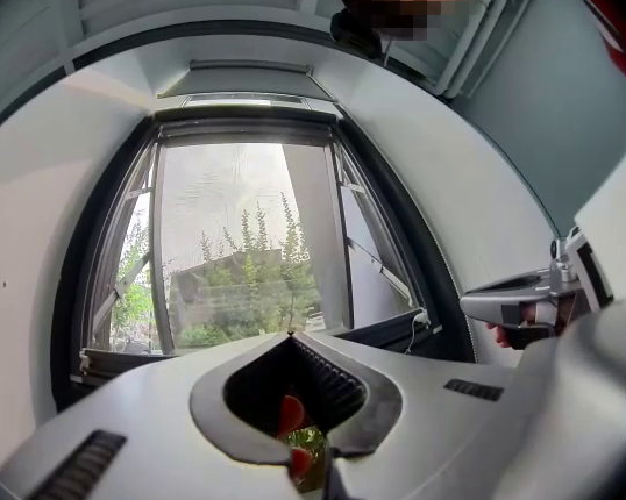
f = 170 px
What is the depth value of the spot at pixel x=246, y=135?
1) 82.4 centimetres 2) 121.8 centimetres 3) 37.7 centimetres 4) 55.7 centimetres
4

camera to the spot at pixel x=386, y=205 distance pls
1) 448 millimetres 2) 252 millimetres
1

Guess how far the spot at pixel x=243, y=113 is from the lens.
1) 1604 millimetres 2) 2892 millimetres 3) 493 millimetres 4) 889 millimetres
3

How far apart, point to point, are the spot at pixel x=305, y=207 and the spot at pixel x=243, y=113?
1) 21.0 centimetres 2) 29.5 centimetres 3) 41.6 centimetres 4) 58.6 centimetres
3

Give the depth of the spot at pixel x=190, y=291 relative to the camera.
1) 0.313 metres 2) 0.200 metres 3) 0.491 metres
3

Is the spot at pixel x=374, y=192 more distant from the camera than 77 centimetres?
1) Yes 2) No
2

